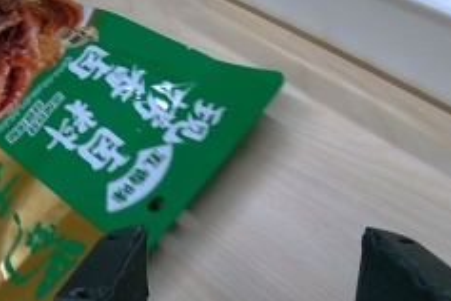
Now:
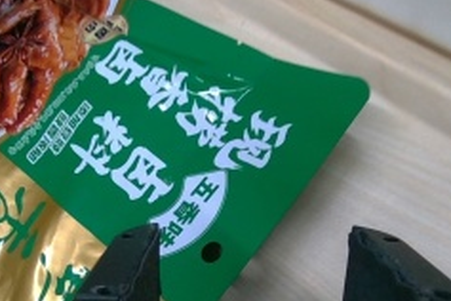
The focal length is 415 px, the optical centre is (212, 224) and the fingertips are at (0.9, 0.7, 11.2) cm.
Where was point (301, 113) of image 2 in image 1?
[233, 99]
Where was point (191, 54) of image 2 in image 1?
[148, 56]
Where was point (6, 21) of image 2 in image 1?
out of view
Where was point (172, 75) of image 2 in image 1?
[132, 72]
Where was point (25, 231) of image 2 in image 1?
[1, 197]
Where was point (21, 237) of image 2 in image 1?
out of view
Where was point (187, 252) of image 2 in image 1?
[137, 206]
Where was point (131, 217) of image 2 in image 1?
[93, 183]
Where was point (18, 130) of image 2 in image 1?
out of view
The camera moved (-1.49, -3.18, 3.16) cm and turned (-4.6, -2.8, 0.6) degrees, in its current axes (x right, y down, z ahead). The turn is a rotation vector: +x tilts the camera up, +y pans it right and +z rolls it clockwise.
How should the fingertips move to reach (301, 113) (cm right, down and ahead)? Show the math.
Same point in image 1: (233, 99)
Lens distortion: small
With the camera's turn undone = (233, 99) rotated by (4.6, 2.8, -0.6) degrees = (253, 61)
Parallax in y = 61 − 113 = -52 px
Pixels from centre = 61 − 224 = -163 px
Depth = (focal length × move down − pixels from centre × move ahead) ÷ parallax = (415 × (-3.18) − (-163) × 3.16) ÷ (-52) = (-1319.7 − (-515.08)) ÷ (-52) = -804.62 ÷ (-52) = 15.5 cm
Right of the camera = (x − centre x) × depth ÷ focal length = (301 − 212) × 15.5 ÷ 415 = 3.3 cm
Down from the camera = (y − centre y) × depth ÷ focal length = (113 − 224) × 15.5 ÷ 415 = -4.1 cm
From the fingertips = (right, down, depth) − fingertips = (3.3, -4.1, 15.5) − (0.9, 0.7, 11.2) = (2.4, -4.8, 4.3) cm
Between the fingers? no
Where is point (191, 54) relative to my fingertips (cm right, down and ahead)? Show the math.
Same point in image 1: (148, 56)
Lens distortion: small
With the camera's turn undone = (148, 56) rotated by (4.6, 2.8, -0.6) degrees = (165, 18)
Parallax in y = 18 − 54 = -36 px
Pixels from centre = 18 − 224 = -206 px
Depth = (focal length × move down − pixels from centre × move ahead) ÷ parallax = (415 × (-3.18) − (-206) × 3.16) ÷ (-36) = (-1319.7 − (-650.96)) ÷ (-36) = -668.74 ÷ (-36) = 18.6 cm
Right of the camera = (x − centre x) × depth ÷ focal length = (191 − 212) × 18.6 ÷ 415 = -0.9 cm
Down from the camera = (y − centre y) × depth ÷ focal length = (54 − 224) × 18.6 ÷ 415 = -7.6 cm
From the fingertips = (right, down, depth) − fingertips = (-0.9, -7.6, 18.6) − (0.9, 0.7, 11.2) = (-1.8, -8.3, 7.4) cm
Between the fingers? no
